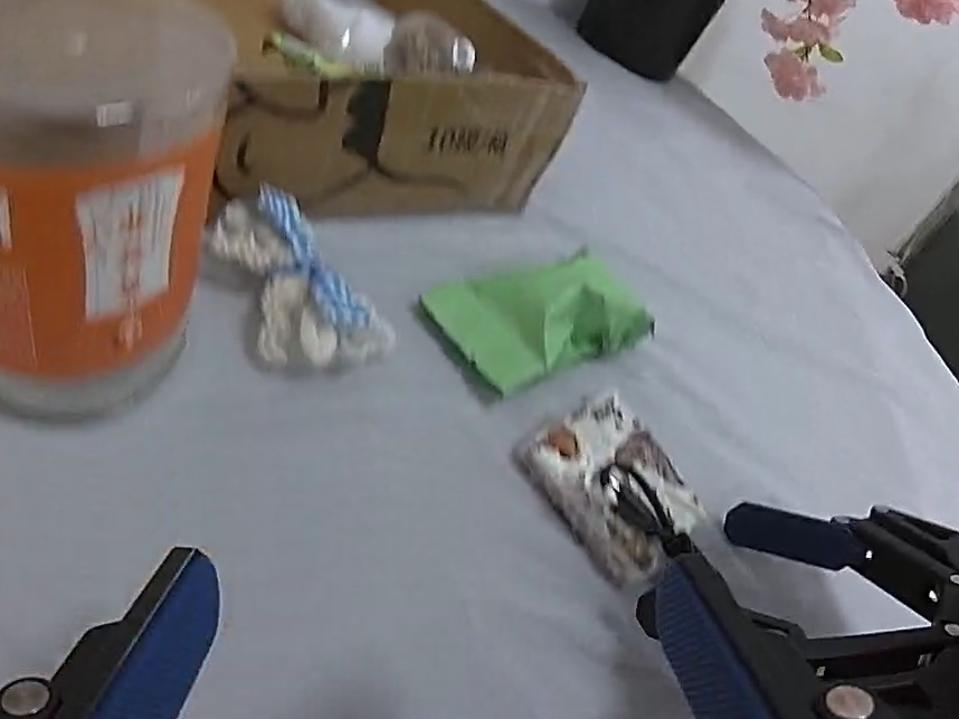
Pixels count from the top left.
For someone opposite the camera, to bring the green pouch closer to the blue-and-white knit bow, should I say move it to your left or right?

right

Suppose the image were accidentally flipped horizontally. Would the blue-and-white knit bow then show up to the left or right of the green pouch?

right

